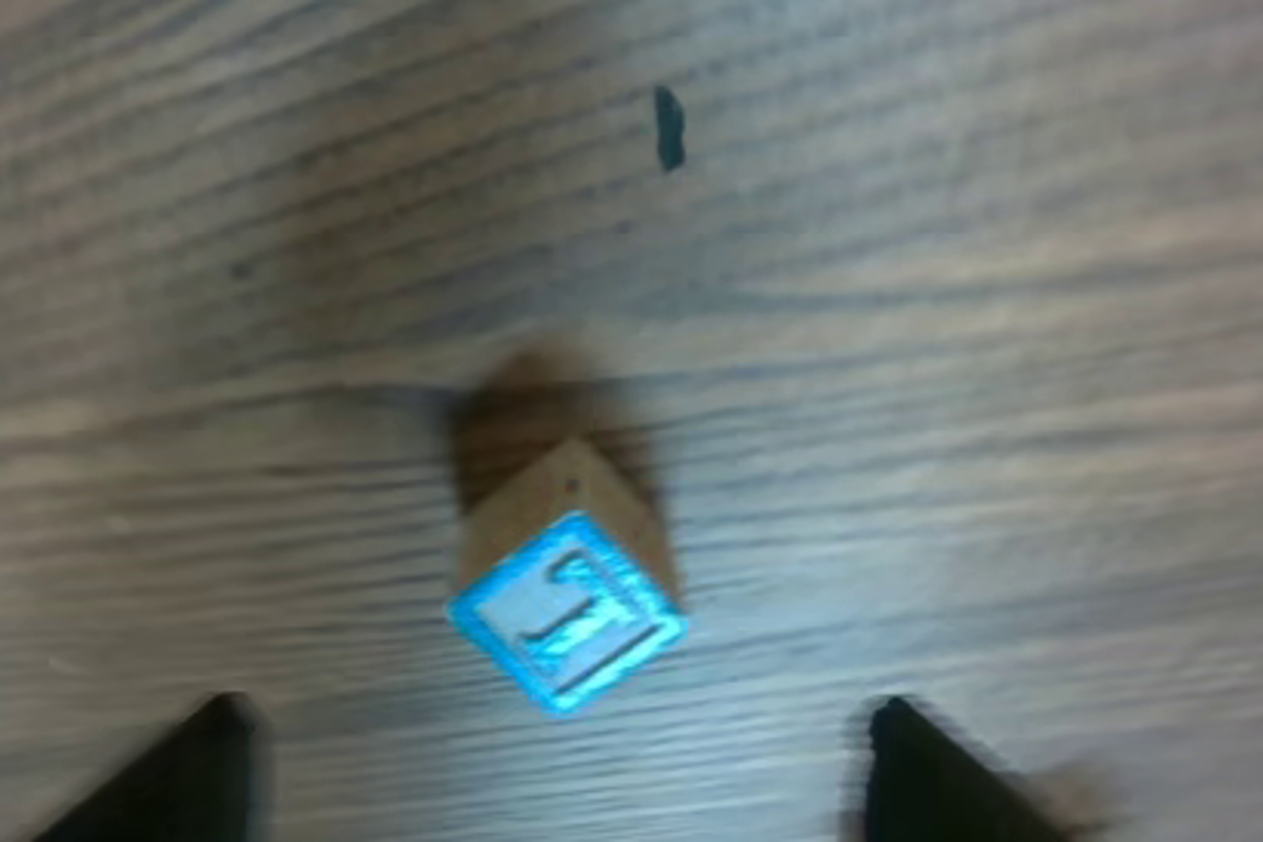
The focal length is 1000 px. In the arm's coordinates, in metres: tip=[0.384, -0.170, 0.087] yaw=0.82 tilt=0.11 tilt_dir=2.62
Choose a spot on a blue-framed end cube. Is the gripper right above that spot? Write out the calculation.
Blue-framed end cube: pixel (573, 619)
Going straight down, the gripper lands at: (554, 407)
Gap right in the image ~ 0.005 m
Gap up in the image ~ -0.026 m
Image right, in the arm's axes = (cos(yaw), sin(yaw)) = (cos(0.82), sin(0.82)) = (0.682, 0.731)
Image up, in the arm's axes = (-sin(yaw), cos(yaw)) = (-0.731, 0.682)
Move = gap right * image right + gap up * image up = 0.005 * (0.682, 0.731) + (-0.026) * (-0.731, 0.682) = (0.022, -0.014) m
Target = tip + move = (0.384, -0.170) + (0.022, -0.014) = (0.406, -0.184) m
Length of the move = sqrt(0.022**2 + (-0.014)**2) = 0.026 m
Lined up (within 0.02 m)? 0.026 >= 0.02, so no
